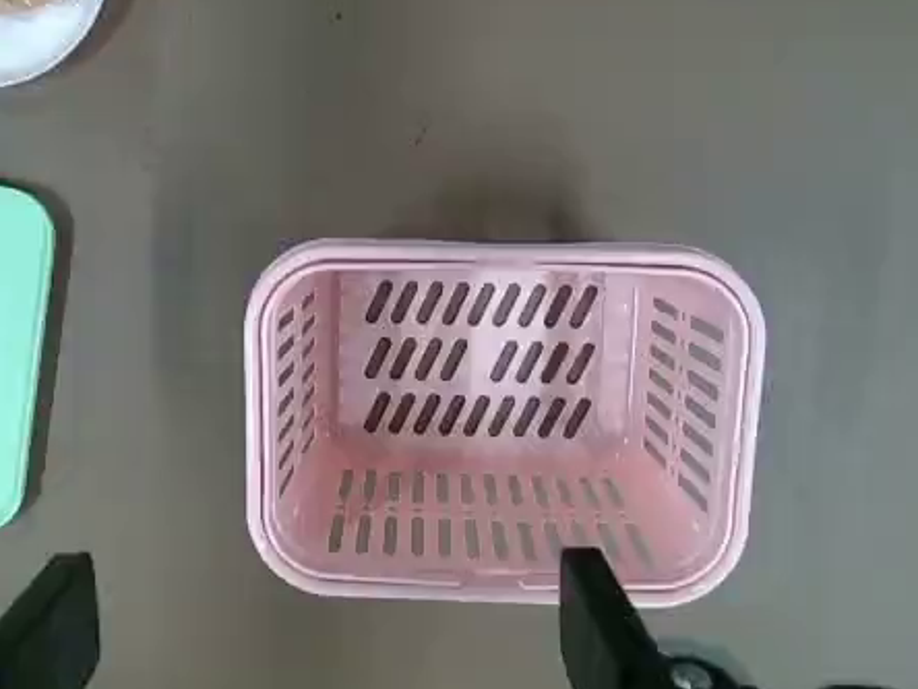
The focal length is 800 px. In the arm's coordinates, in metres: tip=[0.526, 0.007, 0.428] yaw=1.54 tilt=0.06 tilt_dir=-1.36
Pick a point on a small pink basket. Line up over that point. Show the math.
Small pink basket: pixel (286, 398)
Going straight down, the gripper lands at: (403, 274)
Gap right in the image ≈ -0.067 m
Gap up in the image ≈ -0.061 m
Image right, in the arm's axes = (cos(yaw), sin(yaw)) = (cos(1.54), sin(1.54)) = (0.031, 1.000)
Image up, in the arm's axes = (-sin(yaw), cos(yaw)) = (-1.000, 0.031)
Move = gap right × image right + gap up × image up = -0.067 × (0.031, 1.000) + (-0.061) × (-1.000, 0.031) = (0.059, -0.069) m
New position = tip + move = (0.526, 0.007) + (0.059, -0.069) = (0.585, -0.062) m
Length of the move = √(0.059² + (-0.069)²) = 0.091 m
Already lined up (within 0.02 m)? 0.091 ≥ 0.02, so no
